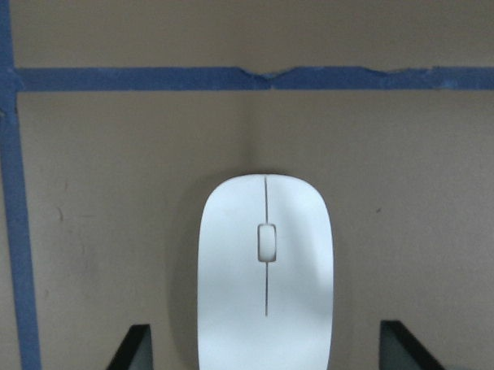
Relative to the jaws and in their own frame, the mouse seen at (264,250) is zero centimetres right, three centimetres up and zero centimetres forward.
